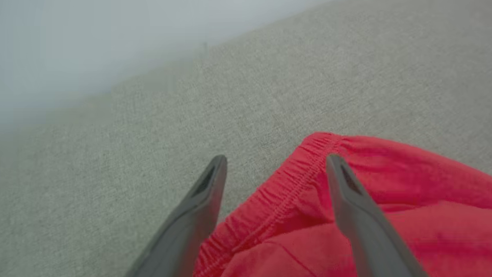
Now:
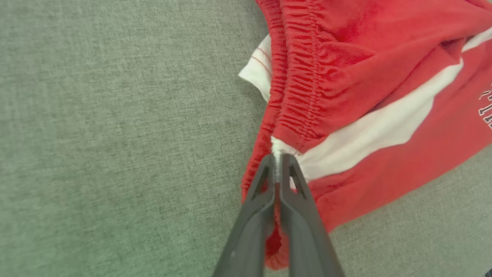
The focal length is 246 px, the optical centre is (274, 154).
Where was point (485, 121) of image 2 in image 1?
out of view
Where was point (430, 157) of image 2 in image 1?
out of view
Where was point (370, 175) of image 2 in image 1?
out of view
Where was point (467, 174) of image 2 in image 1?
out of view
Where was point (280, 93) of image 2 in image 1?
out of view
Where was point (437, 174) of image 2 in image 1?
out of view
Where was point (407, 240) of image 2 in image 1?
out of view
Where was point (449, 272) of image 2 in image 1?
out of view
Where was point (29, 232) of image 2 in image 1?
out of view
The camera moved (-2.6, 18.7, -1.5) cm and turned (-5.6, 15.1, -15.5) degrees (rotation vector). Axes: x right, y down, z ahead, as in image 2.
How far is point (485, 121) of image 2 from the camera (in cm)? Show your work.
Same point in image 1: out of view, so can't triangulate
Depth ≈ 18.8 cm
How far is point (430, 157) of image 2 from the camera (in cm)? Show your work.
Same point in image 1: out of view, so can't triangulate
Depth ≈ 16.4 cm
